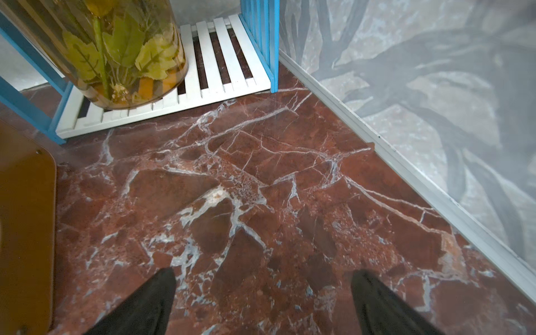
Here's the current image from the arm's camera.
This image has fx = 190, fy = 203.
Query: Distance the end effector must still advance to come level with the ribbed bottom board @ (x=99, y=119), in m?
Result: 0.175 meters.
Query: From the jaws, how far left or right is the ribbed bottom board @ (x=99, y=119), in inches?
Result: Left by 8.2 inches.
